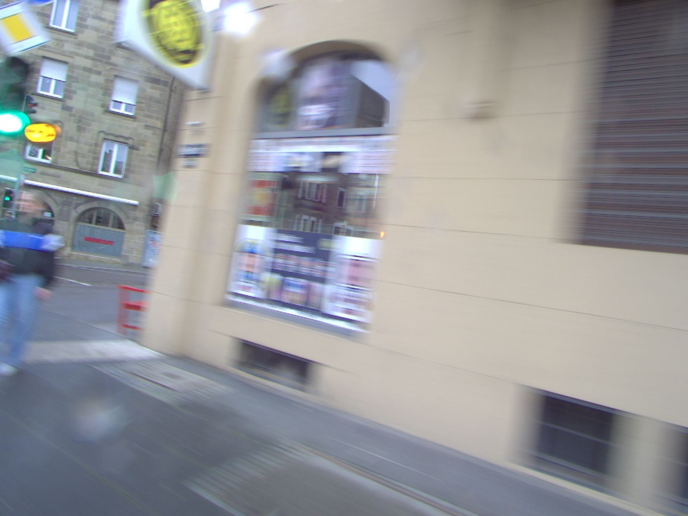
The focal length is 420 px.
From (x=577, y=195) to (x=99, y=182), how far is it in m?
25.8

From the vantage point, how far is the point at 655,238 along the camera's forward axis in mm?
3094

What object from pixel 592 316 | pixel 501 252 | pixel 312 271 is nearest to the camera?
pixel 592 316

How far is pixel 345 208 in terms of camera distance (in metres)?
9.92

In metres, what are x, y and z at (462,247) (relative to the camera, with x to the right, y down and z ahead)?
(1.05, -0.09, 3.75)

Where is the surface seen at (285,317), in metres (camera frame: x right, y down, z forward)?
(-0.67, 0.67, 4.91)

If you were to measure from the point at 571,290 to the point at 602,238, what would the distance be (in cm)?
46

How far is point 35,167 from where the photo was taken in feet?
76.2

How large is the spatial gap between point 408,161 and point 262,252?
2122mm

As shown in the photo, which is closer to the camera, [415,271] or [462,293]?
[462,293]

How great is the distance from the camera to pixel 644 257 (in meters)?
3.04

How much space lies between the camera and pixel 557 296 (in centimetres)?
331

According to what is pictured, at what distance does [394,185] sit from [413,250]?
659 mm

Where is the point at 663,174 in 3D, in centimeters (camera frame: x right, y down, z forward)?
(238, -60, 313)

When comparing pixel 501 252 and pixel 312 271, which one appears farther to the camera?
pixel 312 271

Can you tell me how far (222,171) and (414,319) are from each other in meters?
3.19

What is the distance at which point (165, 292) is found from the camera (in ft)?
18.2

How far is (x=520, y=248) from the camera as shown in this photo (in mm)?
3477

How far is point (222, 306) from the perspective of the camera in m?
5.36

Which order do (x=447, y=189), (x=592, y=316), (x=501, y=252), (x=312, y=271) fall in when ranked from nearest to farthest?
(x=592, y=316) < (x=501, y=252) < (x=447, y=189) < (x=312, y=271)

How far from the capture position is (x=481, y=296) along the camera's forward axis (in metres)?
3.59

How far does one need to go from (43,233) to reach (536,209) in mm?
4519

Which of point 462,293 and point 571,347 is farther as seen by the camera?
point 462,293
